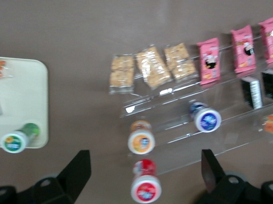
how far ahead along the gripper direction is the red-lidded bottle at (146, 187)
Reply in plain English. The red-lidded bottle at (146, 187) is 0.203 m ahead.
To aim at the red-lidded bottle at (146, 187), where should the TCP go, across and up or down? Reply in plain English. 0.018 m left and 0.177 m down.
